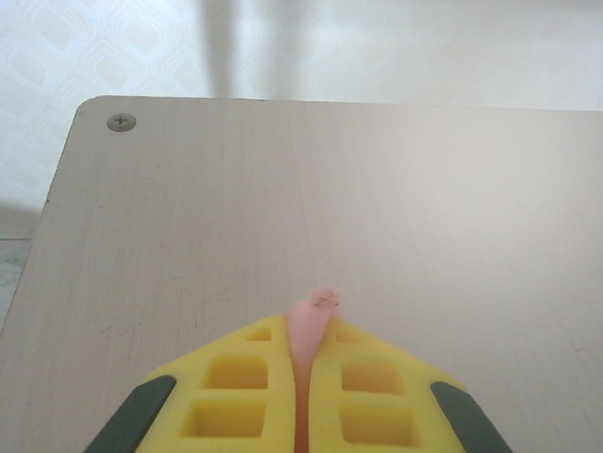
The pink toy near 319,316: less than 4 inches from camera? yes
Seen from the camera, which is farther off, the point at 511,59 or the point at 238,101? the point at 511,59
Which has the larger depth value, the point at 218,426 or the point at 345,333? the point at 345,333
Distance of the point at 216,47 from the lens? roughly 11.9 inches
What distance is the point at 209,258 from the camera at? roughly 5.1 inches
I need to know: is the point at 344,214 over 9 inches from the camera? no
